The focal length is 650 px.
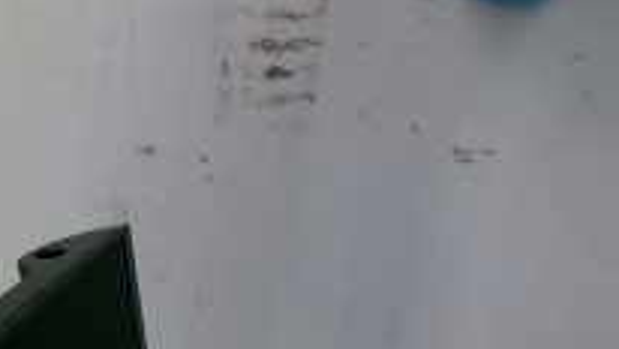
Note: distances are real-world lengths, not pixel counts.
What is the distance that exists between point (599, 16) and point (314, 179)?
130 mm

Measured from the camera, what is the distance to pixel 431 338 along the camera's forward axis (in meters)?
0.25

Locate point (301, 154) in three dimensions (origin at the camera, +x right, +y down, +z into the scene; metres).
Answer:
(-0.002, -0.007, 0.263)

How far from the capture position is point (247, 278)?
0.856 ft

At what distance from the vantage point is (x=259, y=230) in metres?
0.26

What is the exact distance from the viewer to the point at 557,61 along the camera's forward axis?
252 mm

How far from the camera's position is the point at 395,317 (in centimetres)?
25.0

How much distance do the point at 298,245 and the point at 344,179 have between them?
32mm

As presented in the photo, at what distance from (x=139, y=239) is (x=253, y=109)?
6.9 cm

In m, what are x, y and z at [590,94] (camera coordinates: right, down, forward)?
(0.111, -0.032, 0.248)

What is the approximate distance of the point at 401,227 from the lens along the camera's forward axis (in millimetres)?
254

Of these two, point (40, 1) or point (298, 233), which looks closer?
point (298, 233)

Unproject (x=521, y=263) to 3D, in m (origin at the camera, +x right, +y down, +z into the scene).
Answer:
(0.083, 0.034, 0.245)

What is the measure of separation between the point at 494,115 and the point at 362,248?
2.90 inches

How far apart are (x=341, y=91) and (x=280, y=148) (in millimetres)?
33

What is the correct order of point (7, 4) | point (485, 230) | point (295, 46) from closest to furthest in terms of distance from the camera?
1. point (485, 230)
2. point (295, 46)
3. point (7, 4)

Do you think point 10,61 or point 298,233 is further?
point 10,61

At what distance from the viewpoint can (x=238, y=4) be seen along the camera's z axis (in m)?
0.28

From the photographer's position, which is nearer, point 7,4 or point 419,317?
point 419,317

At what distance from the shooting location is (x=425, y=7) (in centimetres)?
26.3

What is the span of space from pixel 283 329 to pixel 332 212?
0.164 ft

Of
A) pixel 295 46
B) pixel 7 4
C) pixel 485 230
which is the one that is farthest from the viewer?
pixel 7 4

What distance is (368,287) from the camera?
25.3 cm
